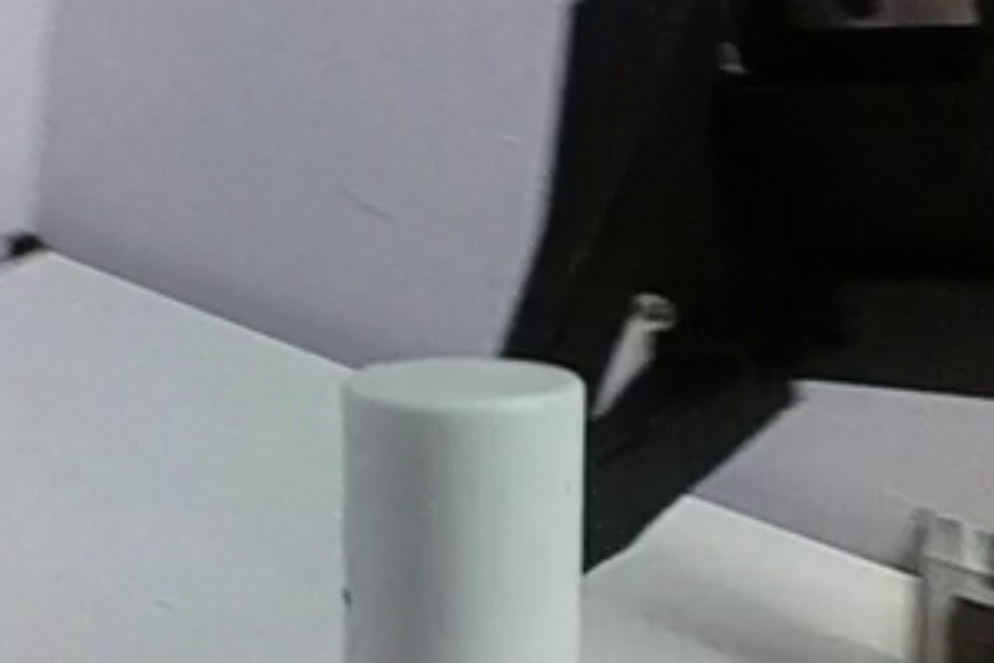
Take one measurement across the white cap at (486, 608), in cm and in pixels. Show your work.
Actual size ≈ 1.6 cm
Endpoints: (349, 608), (578, 608)
Size in the image = 578 - 349 = 229 px
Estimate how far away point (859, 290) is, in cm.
15.5
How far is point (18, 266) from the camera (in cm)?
84.7
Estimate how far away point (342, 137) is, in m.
0.797
